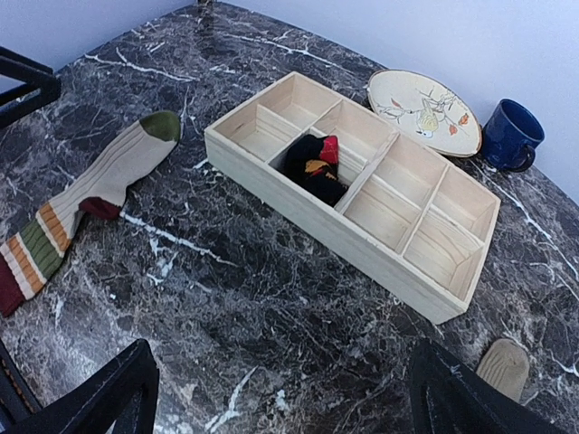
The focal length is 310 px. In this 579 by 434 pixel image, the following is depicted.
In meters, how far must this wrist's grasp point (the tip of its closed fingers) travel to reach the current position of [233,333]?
0.178

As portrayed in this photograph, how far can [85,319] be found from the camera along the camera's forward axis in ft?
0.806

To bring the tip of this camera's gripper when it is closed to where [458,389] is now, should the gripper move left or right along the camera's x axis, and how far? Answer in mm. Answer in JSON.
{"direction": "right", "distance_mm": 47}

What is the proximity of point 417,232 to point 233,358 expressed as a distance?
0.229m

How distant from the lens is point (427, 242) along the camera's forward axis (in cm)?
31.7

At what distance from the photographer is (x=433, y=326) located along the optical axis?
27.6 cm

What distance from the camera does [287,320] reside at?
0.270m

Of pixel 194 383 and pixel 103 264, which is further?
pixel 103 264

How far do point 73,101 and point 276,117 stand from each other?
1.123 ft

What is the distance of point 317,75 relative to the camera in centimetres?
47.1

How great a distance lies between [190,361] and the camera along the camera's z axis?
0.791ft

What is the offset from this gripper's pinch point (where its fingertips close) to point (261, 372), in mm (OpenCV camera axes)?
(-18, 81, 149)

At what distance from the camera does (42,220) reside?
281 mm

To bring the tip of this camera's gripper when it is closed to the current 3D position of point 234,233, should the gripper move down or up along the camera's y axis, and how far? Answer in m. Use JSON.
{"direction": "up", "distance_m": 0.035}

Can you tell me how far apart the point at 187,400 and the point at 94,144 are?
0.333 metres

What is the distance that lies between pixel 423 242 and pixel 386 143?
0.119 meters

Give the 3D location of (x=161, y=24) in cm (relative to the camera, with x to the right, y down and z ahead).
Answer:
(-25.9, -41.5, 54.7)

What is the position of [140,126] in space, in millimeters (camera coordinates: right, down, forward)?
(-182, -118, 362)

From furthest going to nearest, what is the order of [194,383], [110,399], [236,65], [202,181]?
[236,65] → [202,181] → [194,383] → [110,399]

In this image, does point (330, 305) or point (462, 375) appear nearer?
point (462, 375)

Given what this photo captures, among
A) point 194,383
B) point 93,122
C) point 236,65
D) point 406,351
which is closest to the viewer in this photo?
point 194,383

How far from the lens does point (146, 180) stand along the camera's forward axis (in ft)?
1.094

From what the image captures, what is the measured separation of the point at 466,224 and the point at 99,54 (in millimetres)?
685

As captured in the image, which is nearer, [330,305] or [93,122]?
[330,305]

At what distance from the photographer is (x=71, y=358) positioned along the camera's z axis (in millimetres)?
223

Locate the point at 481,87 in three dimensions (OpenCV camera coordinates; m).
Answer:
(0.355, -0.230, 0.437)

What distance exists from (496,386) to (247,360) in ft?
0.852
